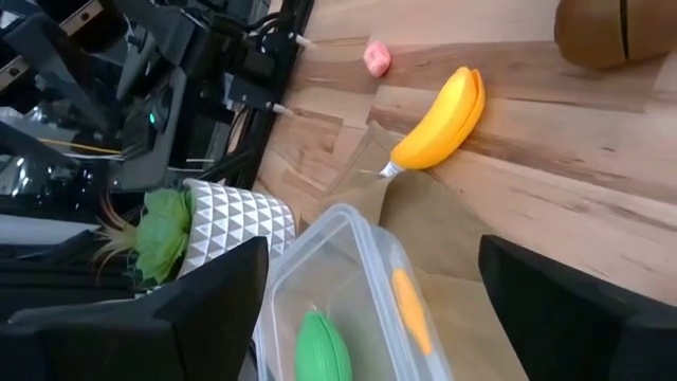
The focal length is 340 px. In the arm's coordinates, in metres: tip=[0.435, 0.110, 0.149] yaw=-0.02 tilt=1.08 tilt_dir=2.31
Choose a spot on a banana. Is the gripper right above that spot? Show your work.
Banana: pixel (438, 122)
Going straight down, the gripper lands at: (572, 276)
Offset right in the image ≈ -0.057 m
Offset up in the image ≈ 0.116 m
Image right, in the arm's axes = (cos(yaw), sin(yaw)) = (cos(-0.02), sin(-0.02)) = (1.000, -0.020)
Image up, in the arm's axes = (-sin(yaw), cos(yaw)) = (0.020, 1.000)
Move = offset right × image right + offset up × image up = -0.057 × (1.000, -0.020) + 0.116 × (0.020, 1.000) = (-0.055, 0.117) m
Target = tip + move = (0.435, 0.110) + (-0.055, 0.117) = (0.380, 0.227) m
Length of the move = √((-0.055)² + 0.117²) = 0.129 m
Lined up (within 0.02 m)? 0.129 ≥ 0.02, so no
